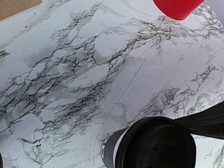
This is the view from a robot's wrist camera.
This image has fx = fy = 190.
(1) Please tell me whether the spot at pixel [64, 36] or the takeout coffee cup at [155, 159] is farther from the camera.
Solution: spot at pixel [64, 36]
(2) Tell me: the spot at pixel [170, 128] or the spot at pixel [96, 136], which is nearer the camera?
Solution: spot at pixel [170, 128]
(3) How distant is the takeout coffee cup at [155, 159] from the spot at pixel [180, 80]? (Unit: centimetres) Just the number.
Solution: 23.7
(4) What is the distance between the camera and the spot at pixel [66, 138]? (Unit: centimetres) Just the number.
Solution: 25.4
